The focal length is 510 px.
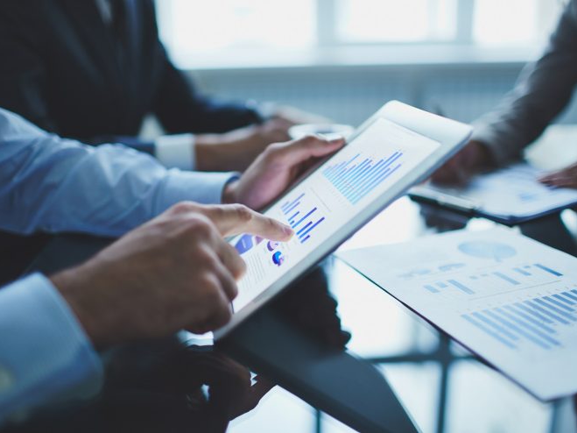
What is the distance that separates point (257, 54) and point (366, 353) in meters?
2.46

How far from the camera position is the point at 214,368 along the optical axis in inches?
15.4

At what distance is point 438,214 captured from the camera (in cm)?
77

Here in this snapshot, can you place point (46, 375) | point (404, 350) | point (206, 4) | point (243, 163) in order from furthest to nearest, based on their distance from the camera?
point (206, 4)
point (243, 163)
point (404, 350)
point (46, 375)

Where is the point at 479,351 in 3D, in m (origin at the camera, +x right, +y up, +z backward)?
(0.15, -0.10, -0.39)

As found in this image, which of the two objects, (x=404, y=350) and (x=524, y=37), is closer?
(x=404, y=350)

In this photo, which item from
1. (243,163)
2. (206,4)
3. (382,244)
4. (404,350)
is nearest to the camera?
(404,350)

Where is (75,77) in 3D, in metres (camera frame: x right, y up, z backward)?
(-0.48, 0.31, -1.14)

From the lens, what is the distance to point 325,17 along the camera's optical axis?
2.67 metres

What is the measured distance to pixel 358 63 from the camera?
245 cm

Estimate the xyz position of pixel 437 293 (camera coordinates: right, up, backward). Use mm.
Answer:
(141, -73, -481)

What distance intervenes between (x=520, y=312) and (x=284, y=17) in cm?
254

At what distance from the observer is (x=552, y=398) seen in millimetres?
330

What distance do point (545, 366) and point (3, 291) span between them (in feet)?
1.29

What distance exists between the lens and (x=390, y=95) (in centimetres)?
257

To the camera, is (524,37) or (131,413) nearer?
(131,413)

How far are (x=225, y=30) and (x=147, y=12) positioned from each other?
1380mm

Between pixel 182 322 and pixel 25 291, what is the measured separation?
0.11 meters

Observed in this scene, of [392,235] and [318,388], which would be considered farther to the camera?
[392,235]

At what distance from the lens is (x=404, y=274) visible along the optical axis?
53cm

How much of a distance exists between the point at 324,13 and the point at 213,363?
2.57 m

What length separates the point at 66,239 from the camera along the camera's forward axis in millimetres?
710

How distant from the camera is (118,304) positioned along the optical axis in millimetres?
359
